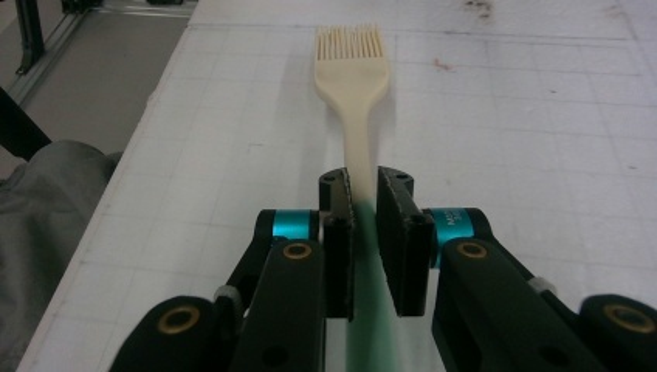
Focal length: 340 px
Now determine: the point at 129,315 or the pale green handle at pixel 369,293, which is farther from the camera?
The point at 129,315.
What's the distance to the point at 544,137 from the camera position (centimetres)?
Roughly 14.9 cm.
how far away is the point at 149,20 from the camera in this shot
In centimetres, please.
Roughly 123.9 cm.
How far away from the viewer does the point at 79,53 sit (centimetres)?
Roughly 117.3 cm.
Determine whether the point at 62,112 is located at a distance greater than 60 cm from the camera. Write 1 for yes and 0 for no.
1
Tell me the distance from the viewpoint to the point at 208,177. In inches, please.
Roughly 5.7 in.
